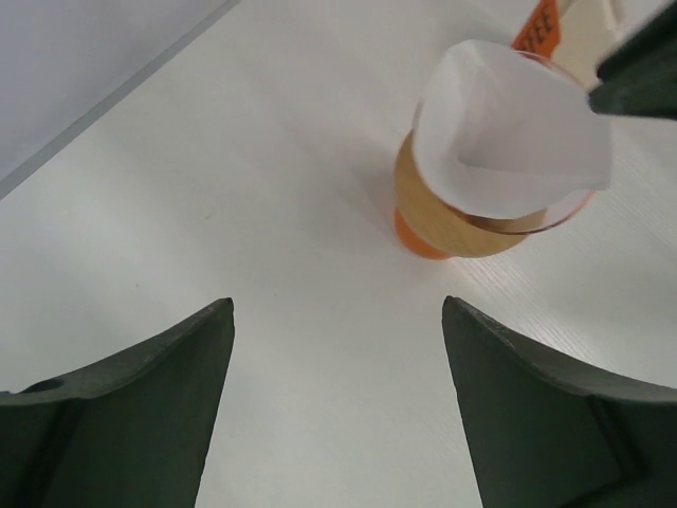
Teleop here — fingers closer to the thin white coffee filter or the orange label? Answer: The thin white coffee filter
